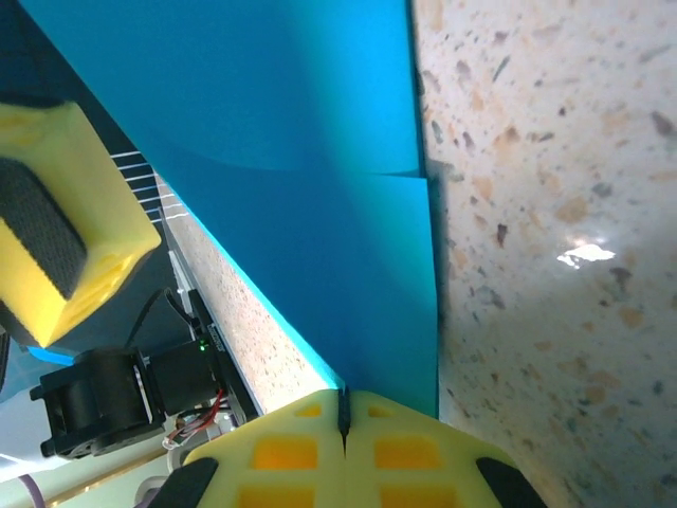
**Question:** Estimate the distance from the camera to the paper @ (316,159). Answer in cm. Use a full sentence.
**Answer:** As far as I can tell, the paper @ (316,159) is 8.2 centimetres from the camera.

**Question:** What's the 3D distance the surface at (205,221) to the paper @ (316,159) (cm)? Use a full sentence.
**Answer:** The surface at (205,221) and the paper @ (316,159) sit about 2.7 centimetres from each other.

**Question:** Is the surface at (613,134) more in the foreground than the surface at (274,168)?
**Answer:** yep

